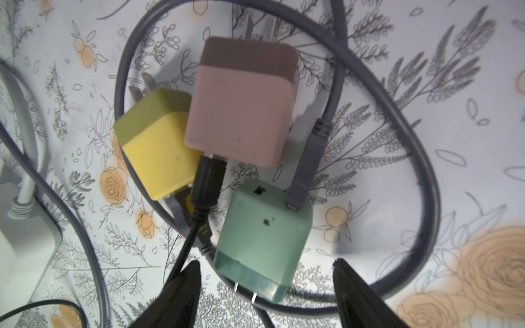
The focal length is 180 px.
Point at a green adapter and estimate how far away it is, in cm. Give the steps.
Pixel: (265, 231)
Edge pixels: (223, 226), (301, 254)
Apparent size = sqrt((301 - 223)^2 + (254 - 226)^2) = 83 px
Real size: about 3.8 cm
Distance = focal length * real size / apparent size = 180 * 3.8 / 83 = 8.2 cm
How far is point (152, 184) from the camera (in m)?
0.096
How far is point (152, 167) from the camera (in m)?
0.094
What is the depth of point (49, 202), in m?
0.175
